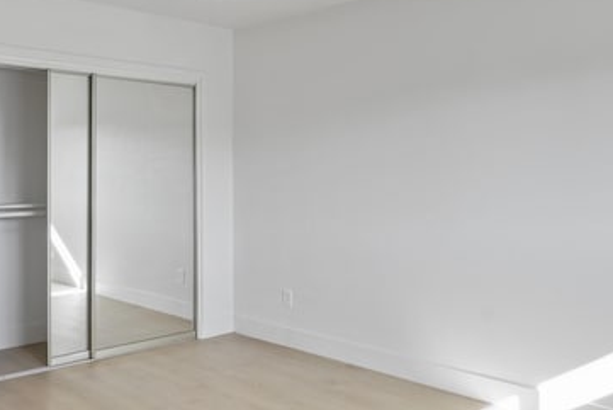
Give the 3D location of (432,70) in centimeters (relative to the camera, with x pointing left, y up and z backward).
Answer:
(-78, 85, -412)

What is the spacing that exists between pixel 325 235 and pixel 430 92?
130 centimetres

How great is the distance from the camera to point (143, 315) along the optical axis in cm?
484

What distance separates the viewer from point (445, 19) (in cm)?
405

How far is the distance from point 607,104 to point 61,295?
11.7 feet

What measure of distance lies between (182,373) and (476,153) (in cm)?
237

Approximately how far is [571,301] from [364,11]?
7.53 ft

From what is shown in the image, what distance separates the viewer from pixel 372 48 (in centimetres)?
442

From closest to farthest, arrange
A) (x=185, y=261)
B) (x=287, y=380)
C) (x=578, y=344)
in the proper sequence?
(x=578, y=344) < (x=287, y=380) < (x=185, y=261)

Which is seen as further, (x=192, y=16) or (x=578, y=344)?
(x=192, y=16)

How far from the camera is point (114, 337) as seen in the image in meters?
4.60

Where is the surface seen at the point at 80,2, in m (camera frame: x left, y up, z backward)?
(1.57, 1.41, -4.25)

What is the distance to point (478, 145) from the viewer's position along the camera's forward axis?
3.92 metres

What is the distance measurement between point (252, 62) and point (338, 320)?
7.21ft

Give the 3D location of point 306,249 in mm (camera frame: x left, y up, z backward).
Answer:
(10, -338, -4876)

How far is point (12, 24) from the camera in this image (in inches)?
153

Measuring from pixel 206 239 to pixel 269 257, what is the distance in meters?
0.54

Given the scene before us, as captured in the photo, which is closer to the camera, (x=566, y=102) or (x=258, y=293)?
(x=566, y=102)

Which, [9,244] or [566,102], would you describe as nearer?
[566,102]

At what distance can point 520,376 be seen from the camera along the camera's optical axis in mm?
3781

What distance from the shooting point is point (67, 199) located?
170 inches

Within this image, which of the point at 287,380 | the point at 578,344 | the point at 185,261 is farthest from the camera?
the point at 185,261

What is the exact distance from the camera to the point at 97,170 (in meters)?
4.43
